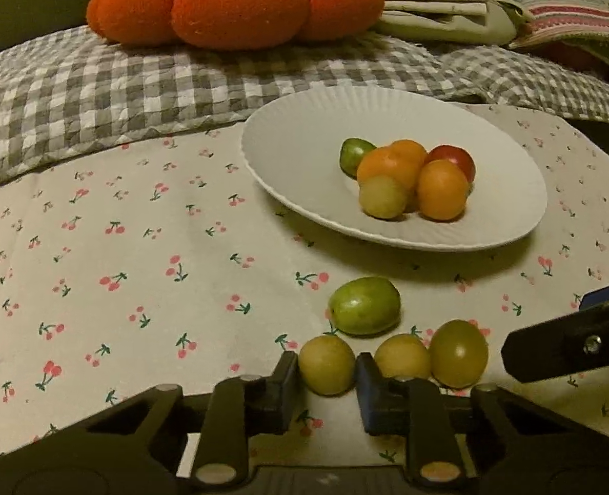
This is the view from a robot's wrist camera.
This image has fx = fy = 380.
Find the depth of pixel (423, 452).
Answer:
~6 centimeters
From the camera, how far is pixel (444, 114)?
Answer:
~31 centimeters
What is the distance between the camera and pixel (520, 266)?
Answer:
~22 centimeters
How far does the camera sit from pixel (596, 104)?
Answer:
~48 centimeters
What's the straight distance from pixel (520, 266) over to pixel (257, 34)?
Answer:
~29 centimeters
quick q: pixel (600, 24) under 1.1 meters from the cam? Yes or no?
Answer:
yes
